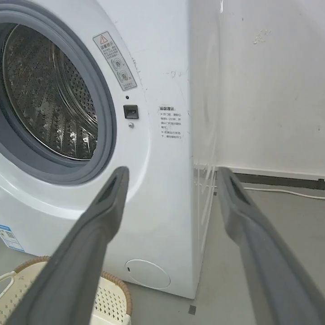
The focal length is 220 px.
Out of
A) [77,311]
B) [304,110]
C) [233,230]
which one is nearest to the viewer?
[77,311]

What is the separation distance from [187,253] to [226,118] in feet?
1.798

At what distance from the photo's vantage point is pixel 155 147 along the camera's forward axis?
0.336m

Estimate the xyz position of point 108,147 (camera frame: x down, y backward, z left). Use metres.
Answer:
(-0.027, -0.388, 0.096)

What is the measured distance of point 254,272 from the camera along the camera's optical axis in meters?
0.071

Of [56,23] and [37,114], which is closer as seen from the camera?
[56,23]

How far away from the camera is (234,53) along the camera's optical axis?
0.705m

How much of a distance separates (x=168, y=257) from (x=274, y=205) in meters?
0.527

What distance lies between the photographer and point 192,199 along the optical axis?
36.9cm

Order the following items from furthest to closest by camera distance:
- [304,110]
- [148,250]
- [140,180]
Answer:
[304,110] → [148,250] → [140,180]

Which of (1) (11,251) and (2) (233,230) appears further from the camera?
(1) (11,251)

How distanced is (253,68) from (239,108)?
0.138 m

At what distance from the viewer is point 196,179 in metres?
0.368

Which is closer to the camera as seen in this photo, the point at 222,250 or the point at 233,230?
the point at 233,230

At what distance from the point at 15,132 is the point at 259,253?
1.997 feet

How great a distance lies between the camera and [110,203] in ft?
0.280

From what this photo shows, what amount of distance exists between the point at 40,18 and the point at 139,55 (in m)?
0.167

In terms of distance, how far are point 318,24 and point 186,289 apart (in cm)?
80.3

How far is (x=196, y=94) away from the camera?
1.005ft

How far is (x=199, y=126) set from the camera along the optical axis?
0.365 m

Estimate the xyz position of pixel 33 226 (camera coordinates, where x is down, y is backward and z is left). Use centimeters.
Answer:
(16.7, -58.0, 34.0)

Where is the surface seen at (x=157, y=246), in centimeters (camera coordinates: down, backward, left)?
(17.3, -45.7, 1.0)

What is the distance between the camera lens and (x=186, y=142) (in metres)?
0.316
